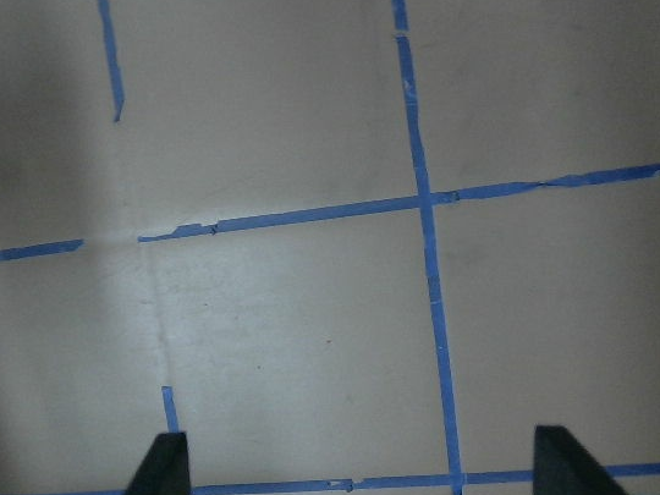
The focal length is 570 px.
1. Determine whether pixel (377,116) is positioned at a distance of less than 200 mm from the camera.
no
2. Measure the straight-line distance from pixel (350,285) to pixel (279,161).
~119 mm
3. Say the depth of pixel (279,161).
~473 mm
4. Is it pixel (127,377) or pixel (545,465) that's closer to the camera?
pixel (545,465)
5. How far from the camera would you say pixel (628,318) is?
~458 mm
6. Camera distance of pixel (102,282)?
~506 mm
